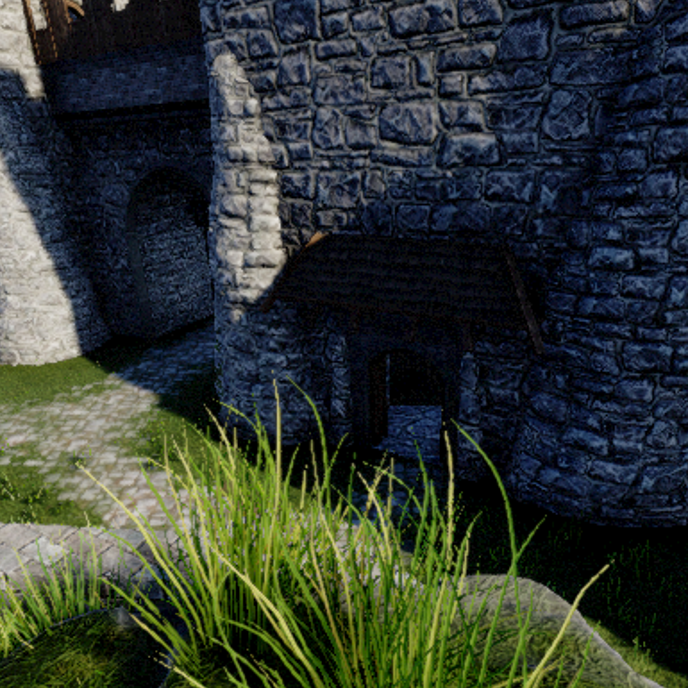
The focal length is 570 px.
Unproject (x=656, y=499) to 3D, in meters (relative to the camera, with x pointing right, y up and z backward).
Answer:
(5.52, -2.76, -10.22)

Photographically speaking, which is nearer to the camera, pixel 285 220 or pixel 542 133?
pixel 542 133

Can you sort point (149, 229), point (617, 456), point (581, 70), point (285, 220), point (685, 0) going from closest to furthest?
point (685, 0) < point (581, 70) < point (617, 456) < point (285, 220) < point (149, 229)

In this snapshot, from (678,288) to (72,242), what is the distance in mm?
20212

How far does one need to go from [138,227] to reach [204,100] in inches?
252

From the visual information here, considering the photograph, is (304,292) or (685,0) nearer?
(685,0)

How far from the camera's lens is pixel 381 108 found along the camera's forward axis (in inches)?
446

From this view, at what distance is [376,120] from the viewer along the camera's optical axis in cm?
1145

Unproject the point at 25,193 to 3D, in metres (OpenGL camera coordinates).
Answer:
(-10.98, 5.16, -19.54)

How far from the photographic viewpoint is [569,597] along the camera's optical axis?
8.91 metres

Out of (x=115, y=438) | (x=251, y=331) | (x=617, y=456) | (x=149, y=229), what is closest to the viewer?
(x=617, y=456)

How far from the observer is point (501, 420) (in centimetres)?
1224

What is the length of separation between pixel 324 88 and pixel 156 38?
7.89 meters

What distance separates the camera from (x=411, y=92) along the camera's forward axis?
430 inches

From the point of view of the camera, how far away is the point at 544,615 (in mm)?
2560

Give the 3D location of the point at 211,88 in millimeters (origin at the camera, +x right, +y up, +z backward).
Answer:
(-3022, 5799, -13086)

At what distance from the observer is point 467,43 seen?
10.2m

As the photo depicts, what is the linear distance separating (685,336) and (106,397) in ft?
51.1

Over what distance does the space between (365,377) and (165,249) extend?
1266 cm

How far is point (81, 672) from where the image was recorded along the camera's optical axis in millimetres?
2450

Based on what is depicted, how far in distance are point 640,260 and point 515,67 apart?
3864 millimetres

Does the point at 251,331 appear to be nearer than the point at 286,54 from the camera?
No

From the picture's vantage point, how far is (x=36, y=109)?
19.8m
